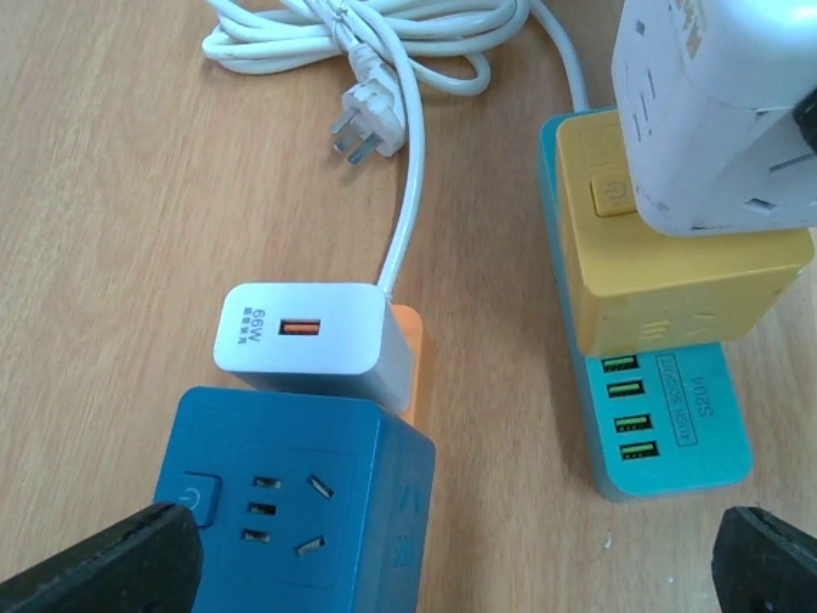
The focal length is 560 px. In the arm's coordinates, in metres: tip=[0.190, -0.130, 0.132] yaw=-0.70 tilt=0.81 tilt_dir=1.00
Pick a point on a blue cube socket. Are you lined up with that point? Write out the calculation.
Blue cube socket: at (306, 490)
Spot straight below the gripper: (500, 542)
Offset right in the image ≈ -0.041 m
Offset up in the image ≈ 0.011 m
Image right, in the arm's axes = (cos(yaw), sin(yaw)) = (cos(-0.70), sin(-0.70)) = (0.765, -0.644)
Image up, in the arm's axes = (-sin(yaw), cos(yaw)) = (0.644, 0.765)
Move = offset right * image right + offset up * image up = -0.041 * (0.765, -0.644) + 0.011 * (0.644, 0.765) = (-0.024, 0.035) m
Target = tip + move = (0.190, -0.130) + (-0.024, 0.035) = (0.166, -0.095) m
Distance to move = sqrt((-0.024)^2 + 0.035^2) = 0.042 m
Lined up (within 0.02 m)? 0.042 >= 0.02, so no
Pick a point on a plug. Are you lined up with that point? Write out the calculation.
Plug: at (374, 121)
Spot straight below the gripper: (500, 542)
Offset right in the image ≈ -0.053 m
Offset up in the image ≈ 0.180 m
Image right, in the arm's axes = (cos(yaw), sin(yaw)) = (cos(-0.70), sin(-0.70)) = (0.765, -0.644)
Image up, in the arm's axes = (-sin(yaw), cos(yaw)) = (0.644, 0.765)
Move = offset right * image right + offset up * image up = -0.053 * (0.765, -0.644) + 0.180 * (0.644, 0.765) = (0.075, 0.172) m
Target = tip + move = (0.190, -0.130) + (0.075, 0.172) = (0.265, 0.042) m
Distance to move = sqrt(0.075^2 + 0.172^2) = 0.188 m
Lined up (within 0.02 m)? 0.188 >= 0.02, so no
